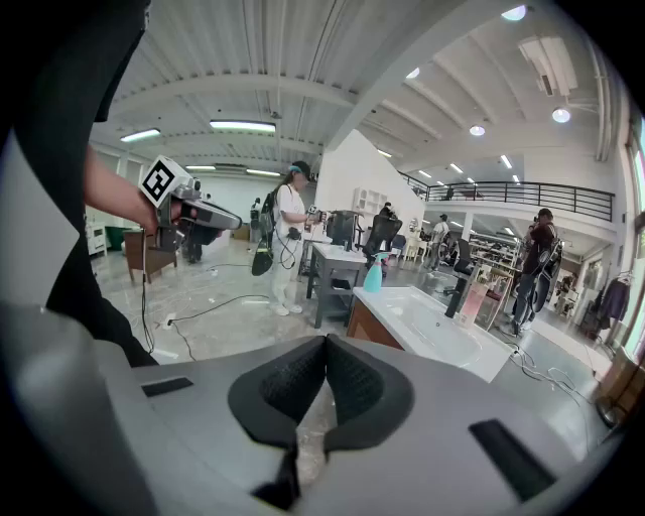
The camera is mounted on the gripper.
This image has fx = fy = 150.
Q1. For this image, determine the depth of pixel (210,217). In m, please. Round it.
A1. approx. 0.2 m

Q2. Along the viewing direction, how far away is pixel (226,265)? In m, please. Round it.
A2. approx. 2.8 m

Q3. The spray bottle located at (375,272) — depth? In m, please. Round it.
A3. approx. 0.7 m

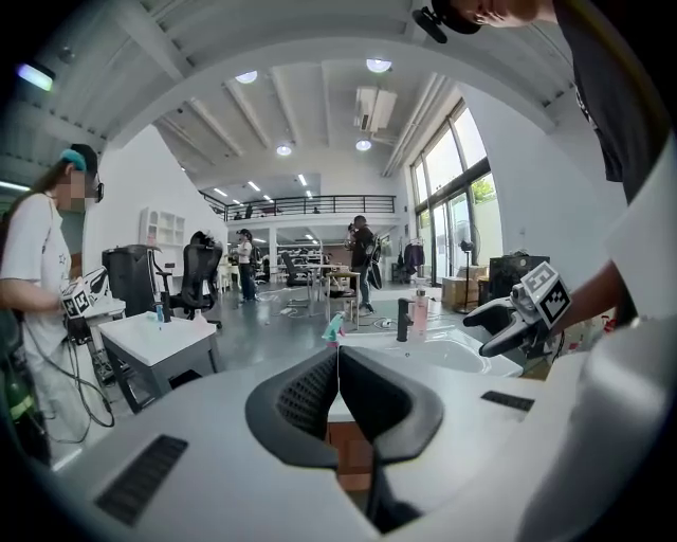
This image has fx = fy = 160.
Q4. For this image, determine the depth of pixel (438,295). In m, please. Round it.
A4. approx. 3.3 m

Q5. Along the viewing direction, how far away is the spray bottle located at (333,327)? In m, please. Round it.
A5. approx. 0.4 m

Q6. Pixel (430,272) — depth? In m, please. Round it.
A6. approx. 4.9 m

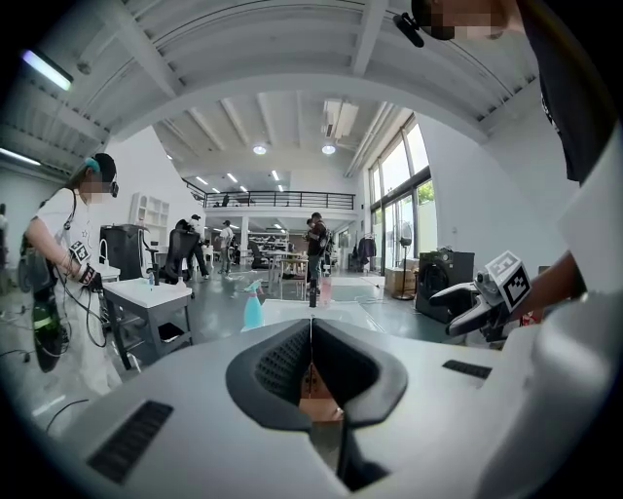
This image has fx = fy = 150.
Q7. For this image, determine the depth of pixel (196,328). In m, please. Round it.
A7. approx. 1.2 m

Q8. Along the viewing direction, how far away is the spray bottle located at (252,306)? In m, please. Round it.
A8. approx. 0.6 m

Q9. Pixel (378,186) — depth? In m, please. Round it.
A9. approx. 5.6 m

